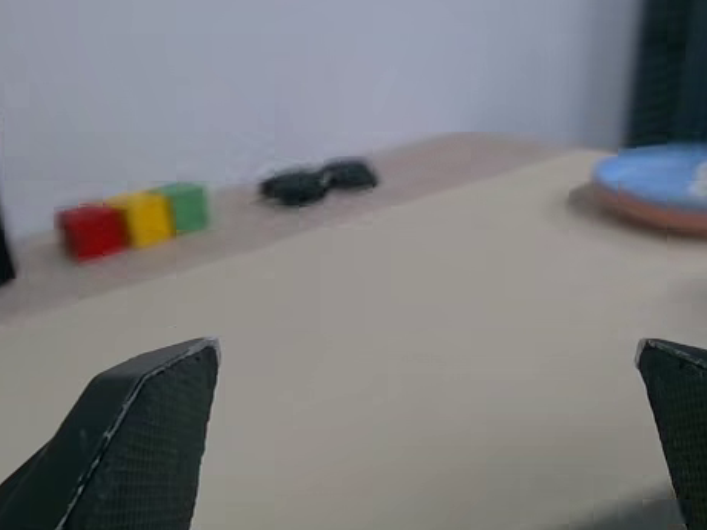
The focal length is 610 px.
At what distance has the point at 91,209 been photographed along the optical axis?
53.9cm

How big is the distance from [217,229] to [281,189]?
82 mm

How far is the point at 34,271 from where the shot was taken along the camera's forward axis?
1.715 ft

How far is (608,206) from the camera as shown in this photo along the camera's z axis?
55.9cm

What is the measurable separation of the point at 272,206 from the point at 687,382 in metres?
0.584

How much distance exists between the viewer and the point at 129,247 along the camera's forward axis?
0.552 meters

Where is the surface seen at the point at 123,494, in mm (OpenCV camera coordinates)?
(-25, 25, 65)

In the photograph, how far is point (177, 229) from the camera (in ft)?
1.889

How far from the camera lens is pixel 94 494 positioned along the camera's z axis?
59 millimetres

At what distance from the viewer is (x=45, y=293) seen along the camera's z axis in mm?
474

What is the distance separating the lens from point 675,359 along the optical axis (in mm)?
88

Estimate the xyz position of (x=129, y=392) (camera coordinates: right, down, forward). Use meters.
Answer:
(-0.026, 0.015, 0.070)

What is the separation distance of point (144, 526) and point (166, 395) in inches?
0.65

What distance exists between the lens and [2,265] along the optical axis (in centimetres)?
49.0

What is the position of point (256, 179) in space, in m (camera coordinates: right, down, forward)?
(-0.116, -0.102, 0.746)

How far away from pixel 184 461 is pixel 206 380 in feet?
0.050
